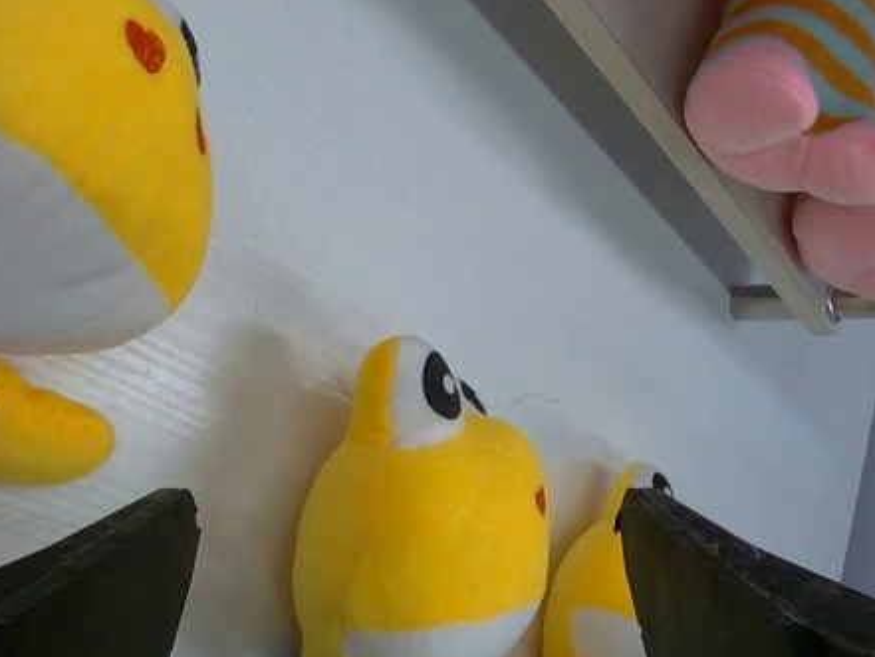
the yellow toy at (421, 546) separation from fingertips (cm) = 8.7
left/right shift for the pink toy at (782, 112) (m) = right: 0.137
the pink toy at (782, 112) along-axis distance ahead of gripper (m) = 0.191
